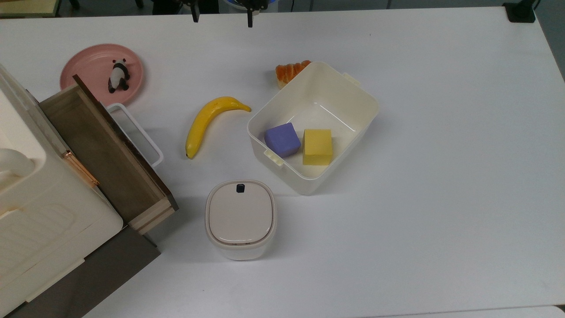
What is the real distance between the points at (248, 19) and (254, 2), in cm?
3.3
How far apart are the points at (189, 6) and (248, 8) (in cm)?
9.9
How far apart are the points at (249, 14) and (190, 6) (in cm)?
9.7
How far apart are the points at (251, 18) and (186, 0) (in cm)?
10.7
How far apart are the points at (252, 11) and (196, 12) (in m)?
0.097
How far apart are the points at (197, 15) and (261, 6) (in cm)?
11.7
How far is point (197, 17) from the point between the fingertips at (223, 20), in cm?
4.2
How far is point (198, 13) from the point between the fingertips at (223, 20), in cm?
4.3
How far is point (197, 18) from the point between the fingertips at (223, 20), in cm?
4.4
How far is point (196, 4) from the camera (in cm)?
64.7
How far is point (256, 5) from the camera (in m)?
0.630
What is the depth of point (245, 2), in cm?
62.0
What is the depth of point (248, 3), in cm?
62.1
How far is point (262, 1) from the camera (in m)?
0.616
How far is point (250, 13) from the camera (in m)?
0.641
